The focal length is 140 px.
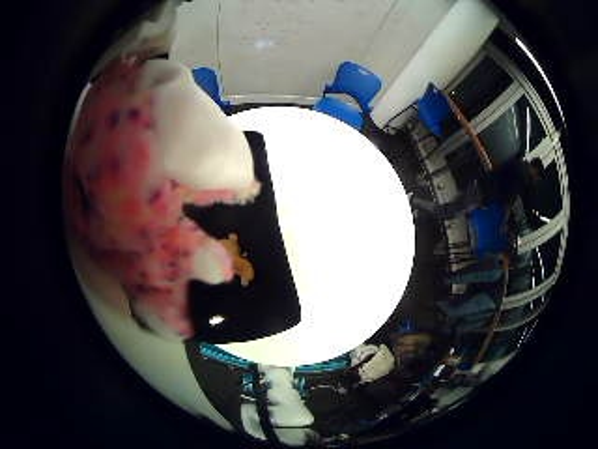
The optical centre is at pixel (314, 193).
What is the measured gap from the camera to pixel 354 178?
0.58m

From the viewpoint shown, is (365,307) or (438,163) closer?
(365,307)

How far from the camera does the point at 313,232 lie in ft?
1.48

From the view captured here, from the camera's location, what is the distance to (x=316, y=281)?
15.45 inches

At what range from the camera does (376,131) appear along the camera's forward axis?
201.0cm

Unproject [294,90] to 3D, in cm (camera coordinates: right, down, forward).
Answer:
(-27.2, -131.5, 158.3)

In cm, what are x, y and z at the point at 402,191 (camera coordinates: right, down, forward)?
(44.7, 0.9, 63.2)

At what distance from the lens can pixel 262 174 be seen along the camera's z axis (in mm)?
187

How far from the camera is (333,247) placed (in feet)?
1.47

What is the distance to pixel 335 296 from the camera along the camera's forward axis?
0.39m

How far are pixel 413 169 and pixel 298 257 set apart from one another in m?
2.33

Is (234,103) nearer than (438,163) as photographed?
Yes

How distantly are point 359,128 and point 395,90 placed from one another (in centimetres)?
102.0

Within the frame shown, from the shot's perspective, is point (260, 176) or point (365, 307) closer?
point (260, 176)

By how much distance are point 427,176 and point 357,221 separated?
2141 millimetres

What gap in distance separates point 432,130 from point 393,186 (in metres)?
1.10

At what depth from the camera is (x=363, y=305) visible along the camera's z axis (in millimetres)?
387

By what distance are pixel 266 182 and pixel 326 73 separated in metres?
1.90

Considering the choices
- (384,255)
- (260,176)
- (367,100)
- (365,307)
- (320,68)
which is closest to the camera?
(260,176)

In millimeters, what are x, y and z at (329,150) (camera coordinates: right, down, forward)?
(66, -175, 600)

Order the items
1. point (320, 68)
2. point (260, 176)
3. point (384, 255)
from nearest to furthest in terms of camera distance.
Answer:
1. point (260, 176)
2. point (384, 255)
3. point (320, 68)

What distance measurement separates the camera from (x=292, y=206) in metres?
0.46

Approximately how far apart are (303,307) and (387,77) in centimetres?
234.2
